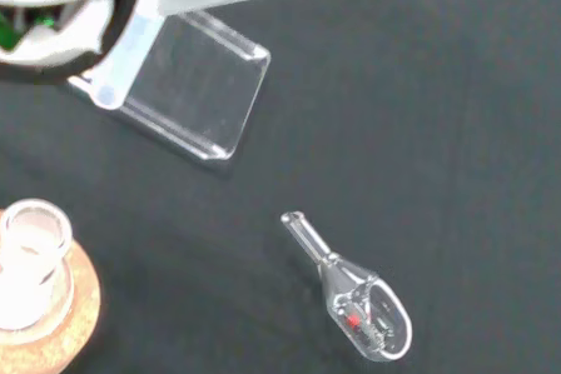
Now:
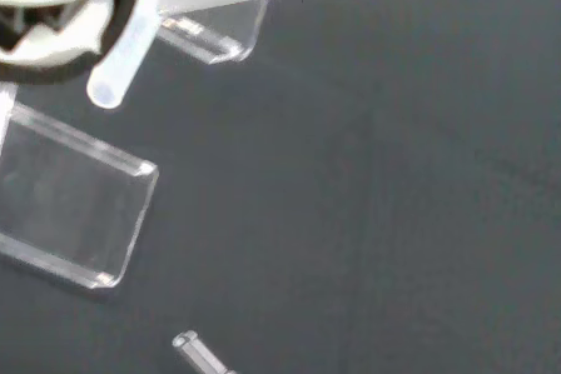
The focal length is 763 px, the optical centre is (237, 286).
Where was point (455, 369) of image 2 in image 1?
[543, 284]
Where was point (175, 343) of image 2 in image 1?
[283, 219]
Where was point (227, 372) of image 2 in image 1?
[331, 253]
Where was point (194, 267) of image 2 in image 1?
[301, 153]
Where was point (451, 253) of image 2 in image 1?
[544, 175]
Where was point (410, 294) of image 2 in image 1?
[503, 208]
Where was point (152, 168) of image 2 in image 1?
[264, 53]
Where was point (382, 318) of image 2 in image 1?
[476, 226]
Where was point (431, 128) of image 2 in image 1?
[530, 54]
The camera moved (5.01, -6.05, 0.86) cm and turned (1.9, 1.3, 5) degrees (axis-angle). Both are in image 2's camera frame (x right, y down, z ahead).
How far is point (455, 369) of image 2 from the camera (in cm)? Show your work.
Match in image 1: (543, 284)
Lens distortion: small
With the camera's turn undone = (543, 284) rotated by (-1.9, -1.3, -5) degrees = (523, 284)
Disparity in y = 284 - 369 = -85 px
Pixels from centre = 284 - 286 = -2 px
Depth = (focal length * move down - pixels from centre * move ahead) / disparity = (763 * (-6.05) - (-2) * 0.86) / (-85) = (-4616.15 - (-1.72)) / (-85) = -4614.43 / (-85) = 54.3 cm
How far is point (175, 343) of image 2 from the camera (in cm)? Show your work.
Match in image 1: (283, 219)
Lens distortion: small
With the camera's turn undone = (283, 219) rotated by (-1.9, -1.3, -5) degrees = (261, 241)
Disparity in y = 241 - 343 = -102 px
Pixels from centre = 241 - 286 = -45 px
Depth = (focal length * move down - pixels from centre * move ahead) / disparity = (763 * (-6.05) - (-45) * 0.86) / (-102) = (-4616.15 - (-38.7)) / (-102) = -4577.45 / (-102) = 44.9 cm
